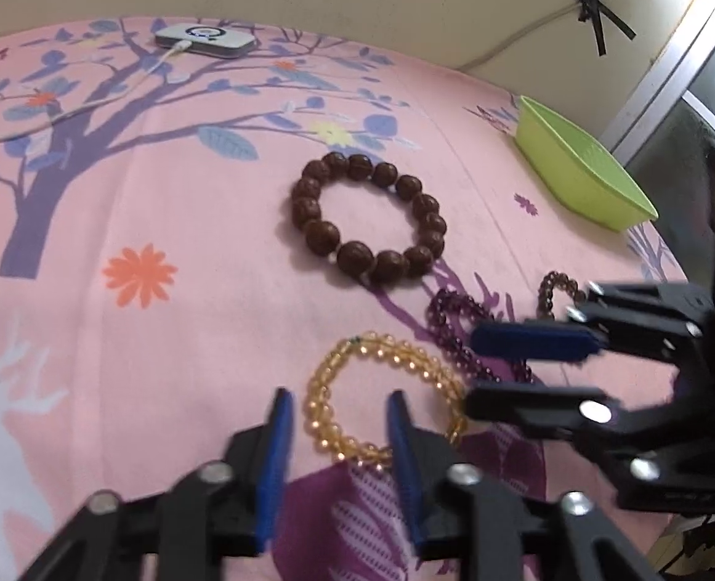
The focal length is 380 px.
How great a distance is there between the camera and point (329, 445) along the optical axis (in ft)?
0.422

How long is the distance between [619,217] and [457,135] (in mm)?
201

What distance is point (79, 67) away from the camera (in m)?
0.222

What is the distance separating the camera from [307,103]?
27.4 centimetres

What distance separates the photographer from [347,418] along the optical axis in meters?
0.137

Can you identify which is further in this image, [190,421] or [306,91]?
[306,91]

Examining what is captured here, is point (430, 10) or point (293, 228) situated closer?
point (293, 228)

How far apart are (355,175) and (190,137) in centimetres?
10.4

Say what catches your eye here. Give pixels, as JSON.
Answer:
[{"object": "yellow bracelet", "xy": [316, 410]}]

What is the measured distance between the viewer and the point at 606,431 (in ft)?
0.313

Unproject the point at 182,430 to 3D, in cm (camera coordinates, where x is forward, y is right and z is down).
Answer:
(11.2, -5.9, 4.7)

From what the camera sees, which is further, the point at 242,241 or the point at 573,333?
the point at 242,241

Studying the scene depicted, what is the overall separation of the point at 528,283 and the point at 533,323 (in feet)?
0.312

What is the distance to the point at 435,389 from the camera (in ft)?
0.522

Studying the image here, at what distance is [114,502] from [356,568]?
87mm

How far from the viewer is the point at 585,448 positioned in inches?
4.04

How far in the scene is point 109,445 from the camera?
9.8 centimetres

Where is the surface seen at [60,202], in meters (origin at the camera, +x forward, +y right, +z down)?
(0.142, -0.146, -0.047)
